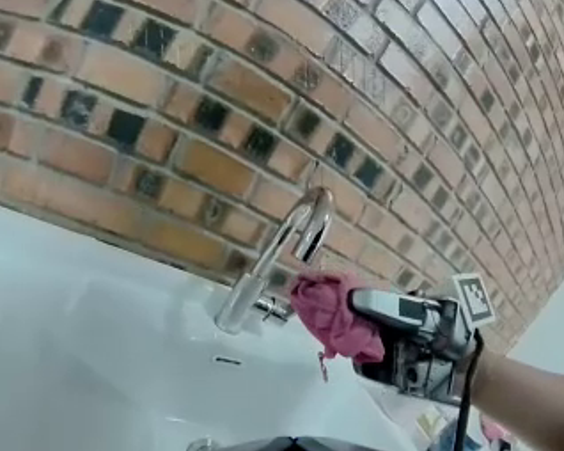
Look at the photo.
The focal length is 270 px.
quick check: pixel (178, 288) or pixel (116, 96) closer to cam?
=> Pixel (116, 96)
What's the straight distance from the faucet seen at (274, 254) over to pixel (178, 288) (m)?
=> 0.166 m
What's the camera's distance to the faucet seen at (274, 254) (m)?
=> 0.382 m
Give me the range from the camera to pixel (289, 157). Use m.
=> 0.426 m
